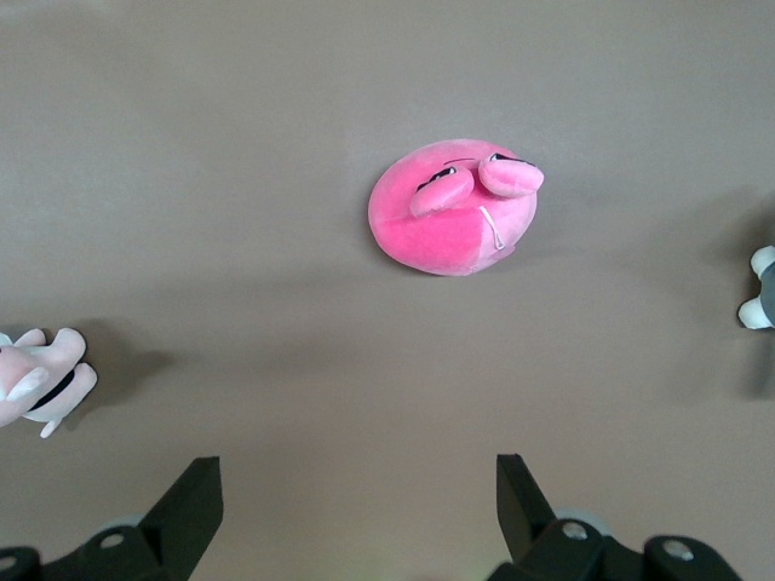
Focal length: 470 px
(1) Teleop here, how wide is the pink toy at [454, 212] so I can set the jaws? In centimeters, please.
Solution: 17.7 centimeters.
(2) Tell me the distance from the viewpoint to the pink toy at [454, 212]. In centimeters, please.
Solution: 46.8 centimeters.
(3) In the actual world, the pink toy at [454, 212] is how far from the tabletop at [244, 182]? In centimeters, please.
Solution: 29.2 centimeters.
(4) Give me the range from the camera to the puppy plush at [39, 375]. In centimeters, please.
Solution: 51.3 centimeters.
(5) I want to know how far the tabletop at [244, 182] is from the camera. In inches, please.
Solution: 23.7 inches.
